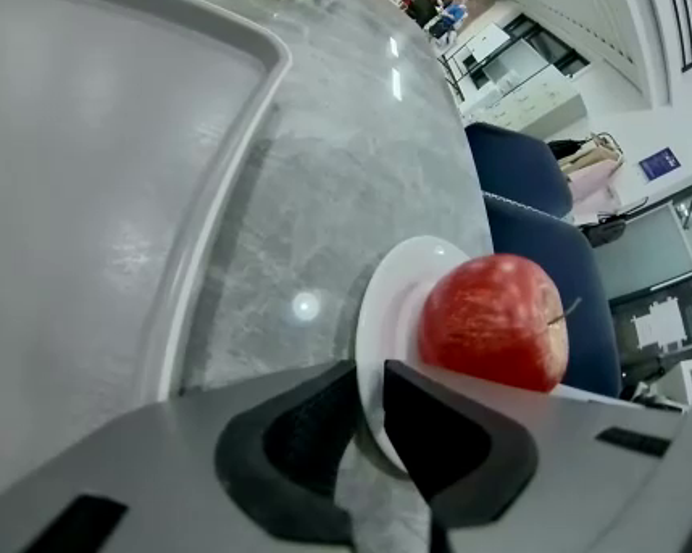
Question: I want to know how far the red apple at [494, 320] is from the camera. Report lengths in inches. Format: JSON
Answer: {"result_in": 4.1}

Question: I want to know how far the small white plate at [397, 282] is from the camera. Report lengths in inches. Format: JSON
Answer: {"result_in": 5.4}

Question: I want to know how far the surface at [268, 318] is from the camera. Report lengths in inches. Format: JSON
Answer: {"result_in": 4.0}

Question: I want to know how far the surface at [499, 60] is from the camera. Report lengths in inches. Format: JSON
Answer: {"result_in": 117.0}

Question: I want to know how far the surface at [412, 78] is from the camera. Report lengths in inches. Format: JSON
Answer: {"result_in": 10.8}

Question: I want to know how far the surface at [468, 28] is from the camera. Report lengths in inches. Format: JSON
Answer: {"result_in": 126.7}

Question: depth of the surface at [484, 171]
Report lengths in inches. Format: JSON
Answer: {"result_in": 21.4}

Question: Compute the depth of the surface at [358, 34] in camera coordinates. Report lengths in inches. Format: JSON
Answer: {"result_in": 9.3}

